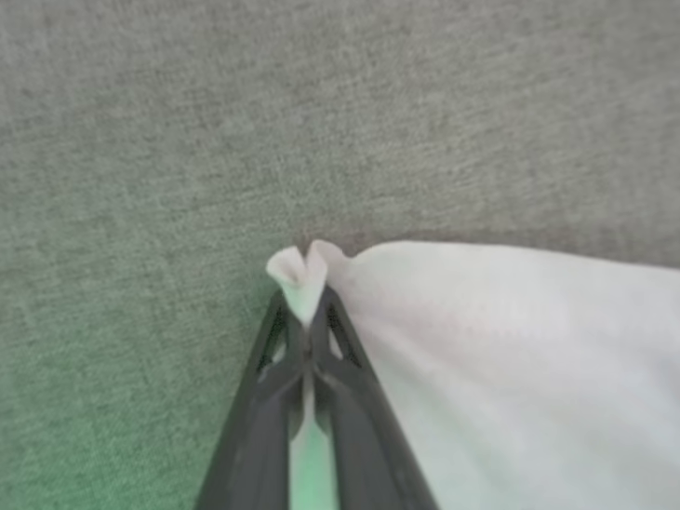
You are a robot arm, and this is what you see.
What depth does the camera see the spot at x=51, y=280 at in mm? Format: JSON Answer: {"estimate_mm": 100}
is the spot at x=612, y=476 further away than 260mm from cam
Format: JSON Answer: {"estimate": false}
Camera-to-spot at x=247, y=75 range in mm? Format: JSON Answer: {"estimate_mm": 104}
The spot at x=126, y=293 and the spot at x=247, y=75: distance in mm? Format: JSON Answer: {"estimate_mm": 58}
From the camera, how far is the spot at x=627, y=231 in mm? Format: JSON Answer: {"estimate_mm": 119}
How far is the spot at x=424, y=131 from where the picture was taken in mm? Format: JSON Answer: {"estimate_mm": 111}
